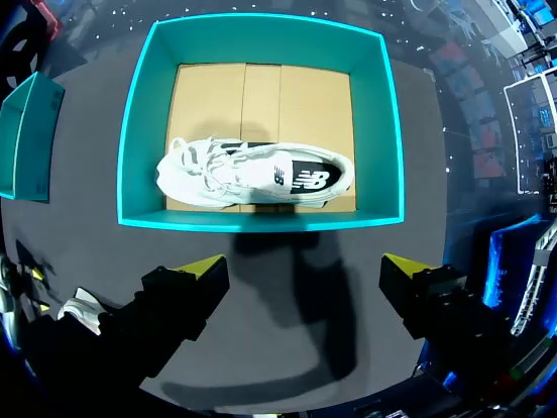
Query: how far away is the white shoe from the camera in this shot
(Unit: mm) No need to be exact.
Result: Approximately 267 mm.
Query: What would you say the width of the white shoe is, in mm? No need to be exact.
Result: roughly 77 mm
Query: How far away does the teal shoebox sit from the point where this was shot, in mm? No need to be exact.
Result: 248 mm or so.
